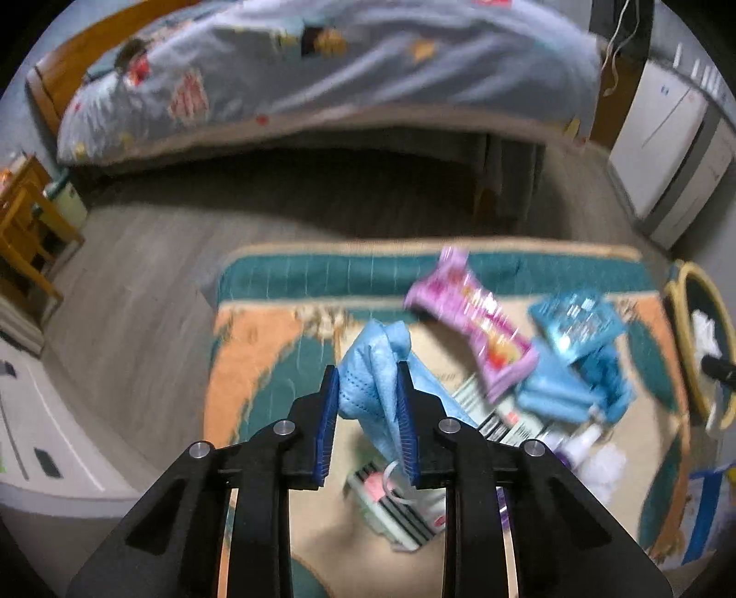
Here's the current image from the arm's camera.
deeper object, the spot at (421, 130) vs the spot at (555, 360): The spot at (421, 130)
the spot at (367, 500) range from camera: 15 centimeters
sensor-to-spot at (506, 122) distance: 30 centimeters
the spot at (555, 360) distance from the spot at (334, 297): 19 centimeters
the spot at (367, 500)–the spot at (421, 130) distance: 52 centimeters
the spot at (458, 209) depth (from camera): 61 centimeters
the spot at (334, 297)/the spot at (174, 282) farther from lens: The spot at (174, 282)
